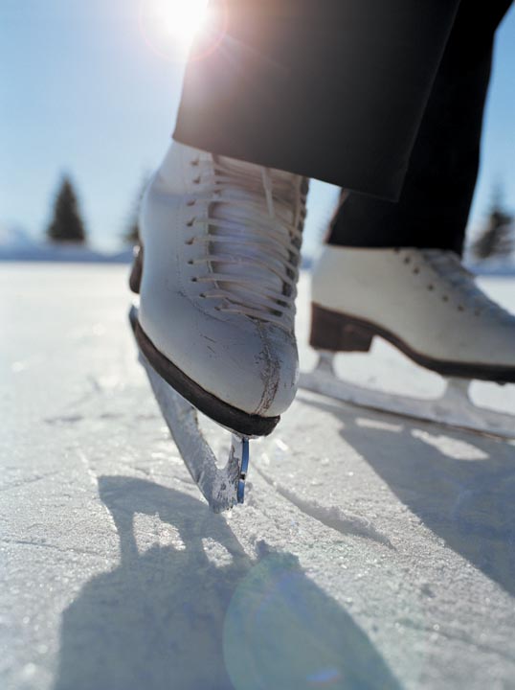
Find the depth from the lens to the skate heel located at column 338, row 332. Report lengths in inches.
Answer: 30.6in or so.
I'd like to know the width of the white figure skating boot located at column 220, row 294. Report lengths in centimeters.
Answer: About 10.8cm, judging by the image.
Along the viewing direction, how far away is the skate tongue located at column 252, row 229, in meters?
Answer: About 0.524m.
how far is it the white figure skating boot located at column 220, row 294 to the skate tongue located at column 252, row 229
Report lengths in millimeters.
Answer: They're about 61mm apart.
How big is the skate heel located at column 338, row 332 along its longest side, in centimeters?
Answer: Probably 6.6cm.
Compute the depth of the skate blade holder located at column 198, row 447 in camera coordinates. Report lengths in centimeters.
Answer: Roughly 49.1cm.
